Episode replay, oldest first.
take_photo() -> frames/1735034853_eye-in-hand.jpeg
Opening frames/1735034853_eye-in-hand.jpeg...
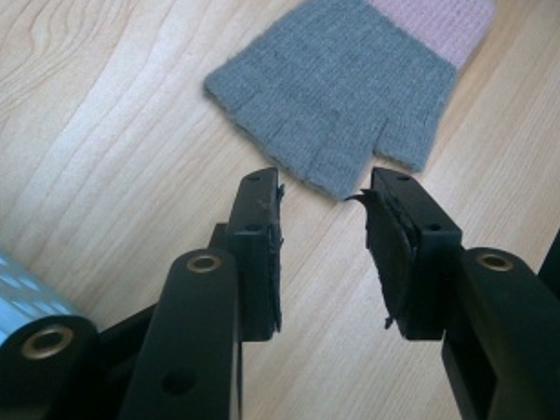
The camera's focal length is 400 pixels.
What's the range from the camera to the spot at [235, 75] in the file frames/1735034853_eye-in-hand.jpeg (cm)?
19.9 centimeters.

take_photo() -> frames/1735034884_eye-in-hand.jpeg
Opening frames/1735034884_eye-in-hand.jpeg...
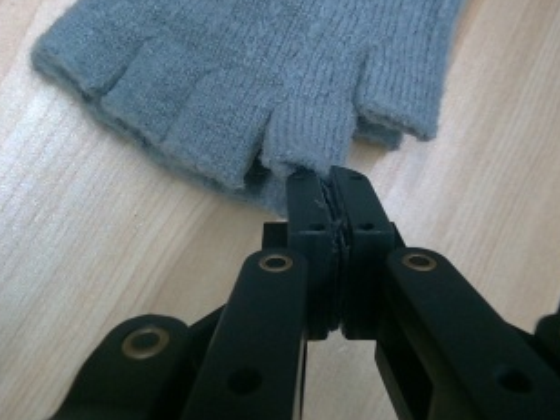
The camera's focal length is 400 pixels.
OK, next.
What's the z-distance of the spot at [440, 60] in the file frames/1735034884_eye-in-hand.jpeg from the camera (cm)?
13.3 centimeters.

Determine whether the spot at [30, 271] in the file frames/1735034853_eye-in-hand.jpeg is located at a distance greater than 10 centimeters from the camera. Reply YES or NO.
YES.

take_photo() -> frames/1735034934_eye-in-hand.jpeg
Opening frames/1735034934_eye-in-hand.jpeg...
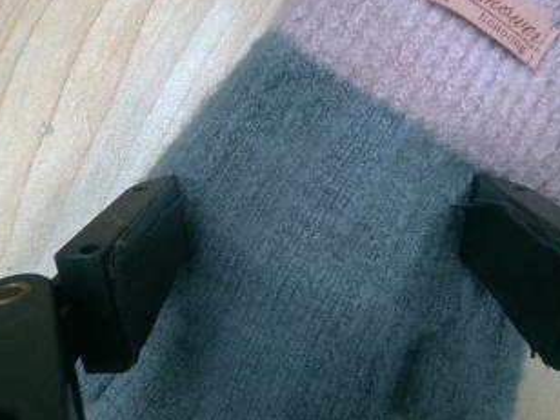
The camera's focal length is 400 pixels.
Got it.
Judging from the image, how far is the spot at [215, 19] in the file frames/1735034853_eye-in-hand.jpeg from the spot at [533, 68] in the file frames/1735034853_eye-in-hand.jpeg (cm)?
19.7 centimeters.

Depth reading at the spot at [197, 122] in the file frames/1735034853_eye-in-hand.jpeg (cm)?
19.7 centimeters.

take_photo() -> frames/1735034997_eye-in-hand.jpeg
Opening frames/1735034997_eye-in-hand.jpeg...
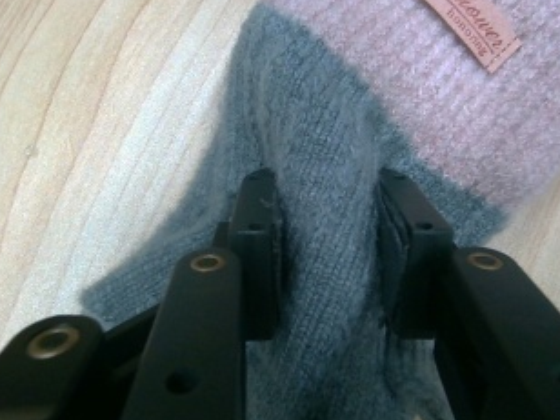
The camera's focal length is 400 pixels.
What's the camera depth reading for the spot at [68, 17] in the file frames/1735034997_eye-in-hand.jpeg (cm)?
13.2 centimeters.

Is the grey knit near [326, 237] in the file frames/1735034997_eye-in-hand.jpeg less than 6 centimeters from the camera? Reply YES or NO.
NO.

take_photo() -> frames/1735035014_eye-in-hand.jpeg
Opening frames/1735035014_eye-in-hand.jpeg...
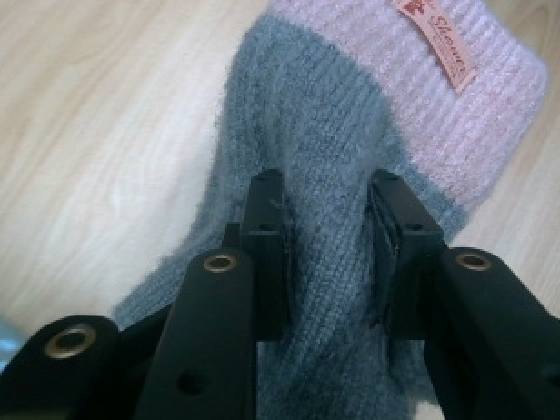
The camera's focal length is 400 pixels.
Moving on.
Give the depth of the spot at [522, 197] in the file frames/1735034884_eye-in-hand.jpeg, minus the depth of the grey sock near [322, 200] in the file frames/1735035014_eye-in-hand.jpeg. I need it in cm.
5.8 centimeters.

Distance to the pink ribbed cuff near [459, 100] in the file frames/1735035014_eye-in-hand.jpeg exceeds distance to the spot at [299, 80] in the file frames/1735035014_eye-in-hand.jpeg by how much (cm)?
2.1 centimeters.

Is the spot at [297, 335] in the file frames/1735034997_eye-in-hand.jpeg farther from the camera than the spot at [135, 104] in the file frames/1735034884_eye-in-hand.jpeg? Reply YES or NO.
NO.

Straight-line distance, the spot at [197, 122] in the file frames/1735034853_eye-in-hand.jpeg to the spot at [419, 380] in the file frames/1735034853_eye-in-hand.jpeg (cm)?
16.7 centimeters.

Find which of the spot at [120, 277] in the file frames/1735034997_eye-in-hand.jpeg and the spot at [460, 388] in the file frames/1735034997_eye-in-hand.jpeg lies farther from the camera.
The spot at [120, 277] in the file frames/1735034997_eye-in-hand.jpeg.

